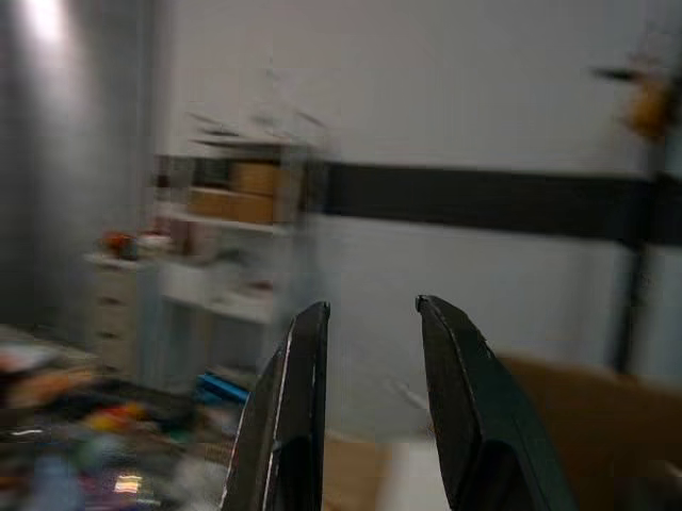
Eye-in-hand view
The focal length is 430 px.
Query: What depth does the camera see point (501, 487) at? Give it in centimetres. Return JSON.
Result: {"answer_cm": 6.5}
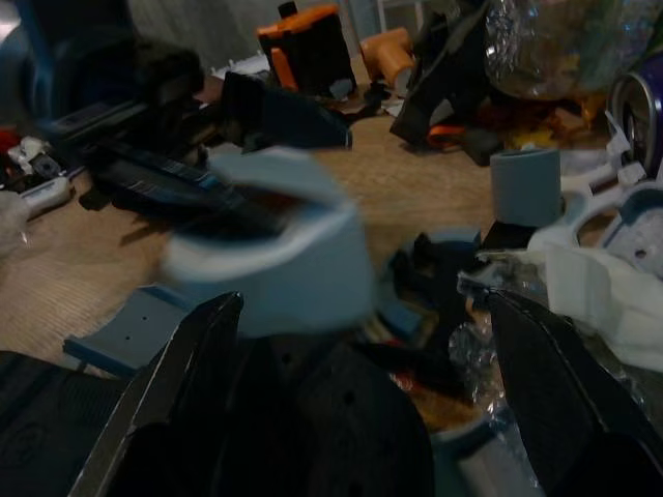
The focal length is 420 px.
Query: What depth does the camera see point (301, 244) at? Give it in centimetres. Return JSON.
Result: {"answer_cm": 13.0}
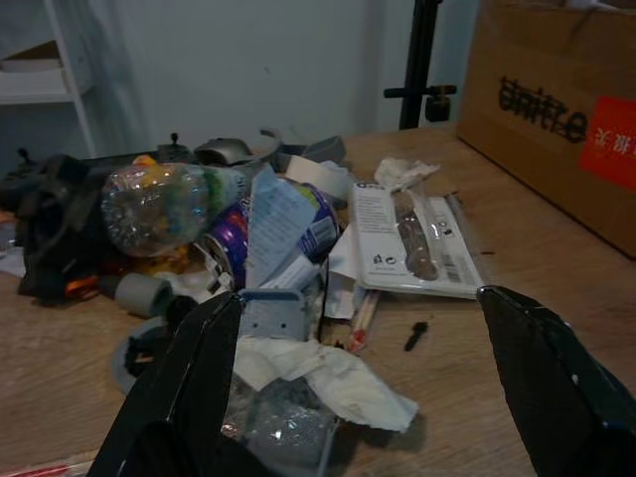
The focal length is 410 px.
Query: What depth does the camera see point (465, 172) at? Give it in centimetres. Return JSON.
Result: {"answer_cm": 50.8}
